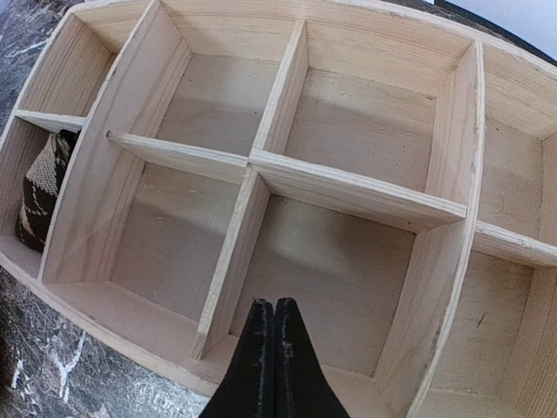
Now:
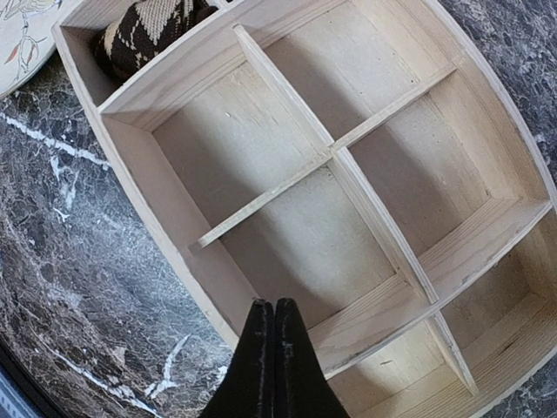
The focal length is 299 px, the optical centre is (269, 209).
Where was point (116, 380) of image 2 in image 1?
out of view
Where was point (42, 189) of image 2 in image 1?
out of view
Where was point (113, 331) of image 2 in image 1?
out of view
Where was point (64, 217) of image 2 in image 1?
out of view
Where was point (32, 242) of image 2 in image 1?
out of view
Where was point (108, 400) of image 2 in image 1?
out of view
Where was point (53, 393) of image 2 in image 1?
out of view
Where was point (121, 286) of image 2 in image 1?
out of view
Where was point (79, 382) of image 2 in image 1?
out of view
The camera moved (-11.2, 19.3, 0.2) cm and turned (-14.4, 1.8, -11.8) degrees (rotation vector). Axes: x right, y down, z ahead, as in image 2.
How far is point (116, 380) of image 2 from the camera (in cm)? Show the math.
Match in image 1: out of view, so can't triangulate
Depth by eye ~ 18.2 cm
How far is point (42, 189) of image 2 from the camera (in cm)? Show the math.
Match in image 1: out of view, so can't triangulate
Depth by eye ~ 18.1 cm
